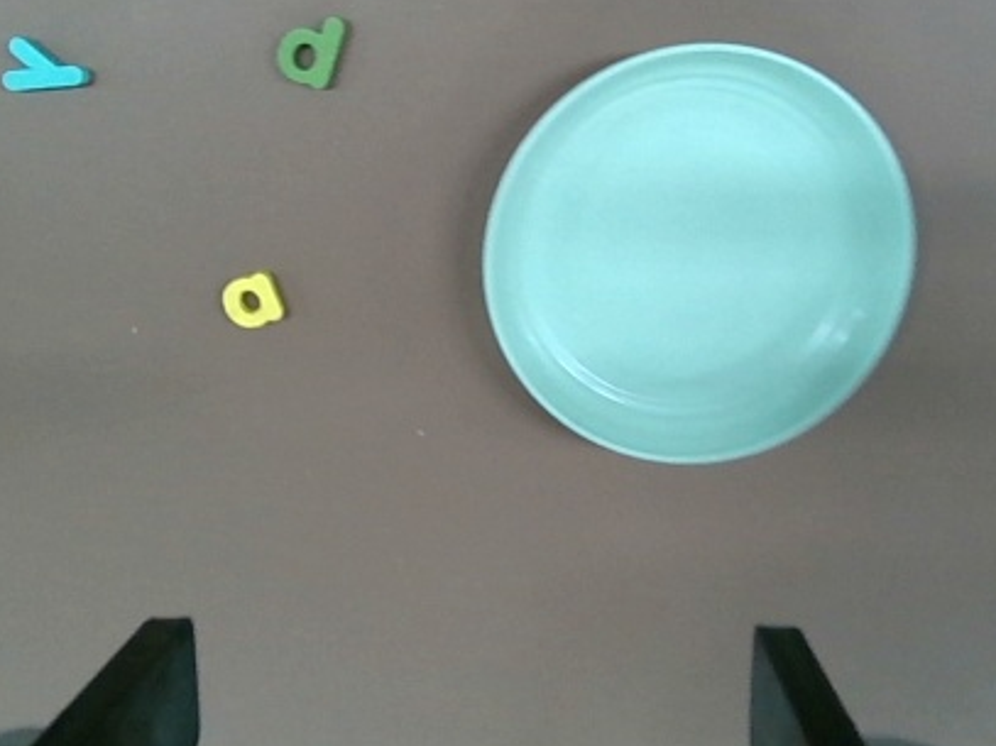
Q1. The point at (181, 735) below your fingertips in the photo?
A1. Yes.

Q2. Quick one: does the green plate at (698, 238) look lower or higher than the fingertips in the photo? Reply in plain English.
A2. In the photo, the green plate at (698, 238) appears higher than the fingertips.

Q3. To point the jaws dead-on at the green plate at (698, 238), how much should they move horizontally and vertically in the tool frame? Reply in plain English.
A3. The in-plane displacement from the gripper axis to the green plate at (698, 238) amounts to 8.7 cm to the right and 5.6 cm up.

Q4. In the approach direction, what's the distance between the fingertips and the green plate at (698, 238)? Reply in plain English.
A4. Along the tool axis, the green plate at (698, 238) sits beyond the tool tip by 29.7 cm.

